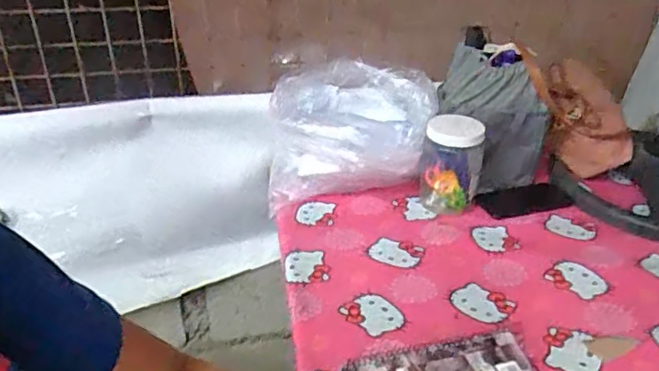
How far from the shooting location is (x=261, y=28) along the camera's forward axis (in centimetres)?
99.9

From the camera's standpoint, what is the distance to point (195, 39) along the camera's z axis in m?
0.997

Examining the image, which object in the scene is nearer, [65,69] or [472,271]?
[472,271]

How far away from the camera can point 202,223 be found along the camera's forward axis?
1142mm

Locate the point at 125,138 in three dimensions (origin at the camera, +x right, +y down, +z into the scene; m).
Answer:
(-0.387, -0.089, 1.067)

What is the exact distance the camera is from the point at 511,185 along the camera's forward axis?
1.035m

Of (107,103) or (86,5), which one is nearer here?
(86,5)

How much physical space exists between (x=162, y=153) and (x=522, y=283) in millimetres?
697

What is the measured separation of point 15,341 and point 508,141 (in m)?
0.879

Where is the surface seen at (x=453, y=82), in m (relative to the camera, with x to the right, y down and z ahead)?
(0.232, -0.193, 1.034)

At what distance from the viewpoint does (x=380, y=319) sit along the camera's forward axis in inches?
29.57

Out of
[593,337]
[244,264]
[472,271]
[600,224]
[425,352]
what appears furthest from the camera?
[244,264]

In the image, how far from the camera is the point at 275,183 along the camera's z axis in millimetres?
1004

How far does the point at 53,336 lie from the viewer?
0.295 meters

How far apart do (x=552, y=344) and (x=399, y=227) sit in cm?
30.7

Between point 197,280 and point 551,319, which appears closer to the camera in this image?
point 551,319

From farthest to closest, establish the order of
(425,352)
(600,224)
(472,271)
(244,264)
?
(244,264) > (600,224) > (472,271) > (425,352)

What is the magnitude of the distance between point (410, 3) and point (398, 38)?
0.105m

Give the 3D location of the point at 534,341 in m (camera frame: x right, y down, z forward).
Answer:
(0.265, 0.201, 0.719)

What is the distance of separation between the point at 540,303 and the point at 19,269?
670 mm

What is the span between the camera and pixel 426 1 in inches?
47.77

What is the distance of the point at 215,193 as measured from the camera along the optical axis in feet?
3.690

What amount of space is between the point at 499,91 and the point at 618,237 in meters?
0.310
